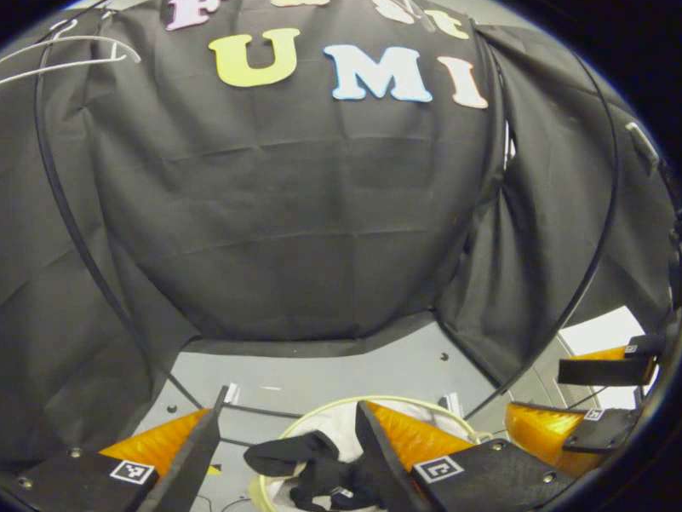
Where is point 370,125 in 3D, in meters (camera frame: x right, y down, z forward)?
(0.119, -0.482, 0.799)

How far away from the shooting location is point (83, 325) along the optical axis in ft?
1.758

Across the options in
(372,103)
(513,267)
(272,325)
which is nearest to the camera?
(372,103)

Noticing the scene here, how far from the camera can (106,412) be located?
538mm

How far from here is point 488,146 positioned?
87.7 centimetres

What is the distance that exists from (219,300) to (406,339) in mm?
869

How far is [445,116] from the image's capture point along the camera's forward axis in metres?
0.803

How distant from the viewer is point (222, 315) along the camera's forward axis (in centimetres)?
101.6

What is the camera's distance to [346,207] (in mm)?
879

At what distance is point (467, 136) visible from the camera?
82.8 cm

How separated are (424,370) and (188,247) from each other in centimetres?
111.5

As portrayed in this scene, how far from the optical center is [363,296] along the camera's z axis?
41.39 inches

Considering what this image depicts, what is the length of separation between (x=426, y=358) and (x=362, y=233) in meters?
0.723

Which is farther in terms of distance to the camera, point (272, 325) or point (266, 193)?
point (272, 325)

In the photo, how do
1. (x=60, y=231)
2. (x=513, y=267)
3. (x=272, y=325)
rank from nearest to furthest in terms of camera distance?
(x=60, y=231)
(x=513, y=267)
(x=272, y=325)

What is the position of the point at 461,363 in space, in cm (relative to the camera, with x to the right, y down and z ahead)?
(60.9, 55.6, 113.5)

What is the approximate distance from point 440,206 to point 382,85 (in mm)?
518

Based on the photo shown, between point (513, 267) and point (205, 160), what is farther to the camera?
point (513, 267)

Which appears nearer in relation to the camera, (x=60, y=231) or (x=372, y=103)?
(x=60, y=231)

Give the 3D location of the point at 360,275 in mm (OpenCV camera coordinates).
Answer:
(74, 80, 1001)

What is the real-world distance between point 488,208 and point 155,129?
4.157ft

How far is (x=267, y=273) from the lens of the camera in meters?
0.937

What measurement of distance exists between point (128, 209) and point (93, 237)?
162 millimetres
